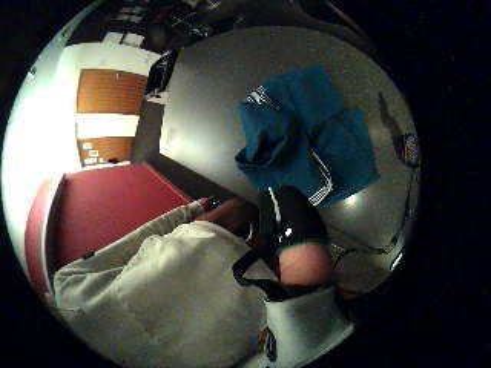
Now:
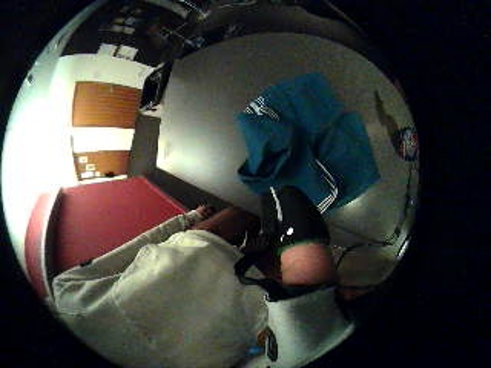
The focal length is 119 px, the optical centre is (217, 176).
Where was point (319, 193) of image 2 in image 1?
[313, 184]
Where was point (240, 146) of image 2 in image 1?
[239, 134]
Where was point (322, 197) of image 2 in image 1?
[316, 188]
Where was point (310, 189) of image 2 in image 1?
[304, 179]
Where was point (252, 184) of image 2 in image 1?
[248, 172]
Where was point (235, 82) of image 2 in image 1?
[238, 71]
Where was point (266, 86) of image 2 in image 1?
[267, 77]
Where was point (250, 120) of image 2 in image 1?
[251, 109]
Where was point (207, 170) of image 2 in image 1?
[208, 158]
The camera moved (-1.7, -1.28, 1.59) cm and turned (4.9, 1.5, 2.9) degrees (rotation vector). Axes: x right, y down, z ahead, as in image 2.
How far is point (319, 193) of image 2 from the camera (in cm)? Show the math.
Match in image 1: (313, 184)
Lens distortion: too large to triangulate
Depth ≈ 25.4 cm
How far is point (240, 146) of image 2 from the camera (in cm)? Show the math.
Match in image 1: (239, 134)
Lens distortion: small
With the camera's turn undone = (239, 134) rotated by (-4.9, -1.5, -2.9) degrees = (233, 144)
Shift in x = 233 - 240 = -7 px, too small to triangulate
Depth ≈ 38.6 cm
